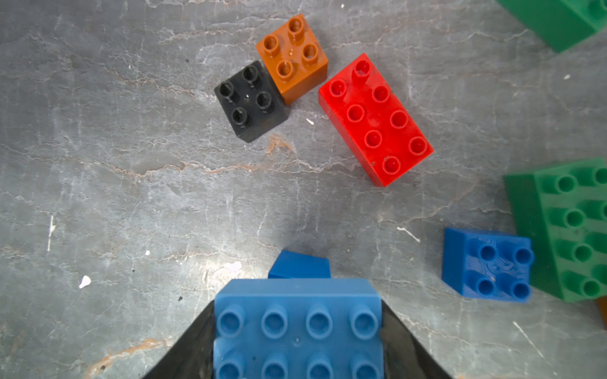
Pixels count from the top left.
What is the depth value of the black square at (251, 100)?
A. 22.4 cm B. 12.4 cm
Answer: B.
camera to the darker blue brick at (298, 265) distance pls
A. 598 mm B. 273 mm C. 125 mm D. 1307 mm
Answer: C.
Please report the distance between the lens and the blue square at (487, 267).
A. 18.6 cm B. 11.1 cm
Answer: B.
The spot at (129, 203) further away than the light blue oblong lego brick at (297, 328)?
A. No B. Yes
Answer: B.
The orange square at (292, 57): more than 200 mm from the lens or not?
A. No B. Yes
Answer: A.
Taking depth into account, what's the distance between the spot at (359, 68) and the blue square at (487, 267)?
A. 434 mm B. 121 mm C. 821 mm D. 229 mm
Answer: B.
